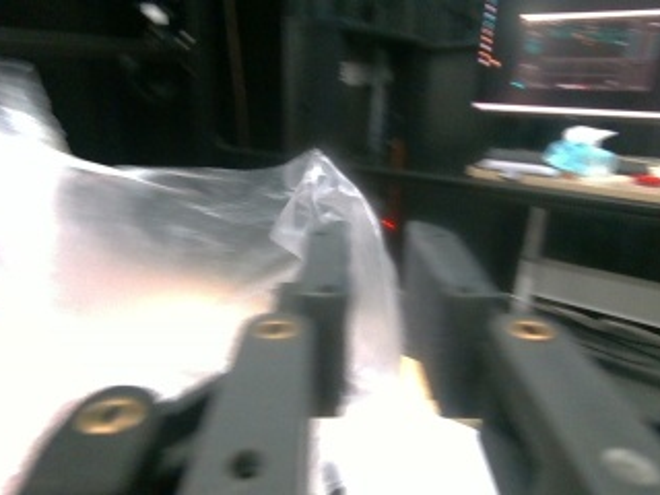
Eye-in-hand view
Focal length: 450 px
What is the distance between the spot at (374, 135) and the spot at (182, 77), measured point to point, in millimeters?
892 millimeters.
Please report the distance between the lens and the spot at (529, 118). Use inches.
59.1 inches.
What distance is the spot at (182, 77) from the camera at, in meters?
1.503 meters.
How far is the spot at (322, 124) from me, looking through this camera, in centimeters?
155.7 centimeters.
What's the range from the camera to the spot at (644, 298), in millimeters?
1470 millimeters.
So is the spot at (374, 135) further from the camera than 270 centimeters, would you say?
No.
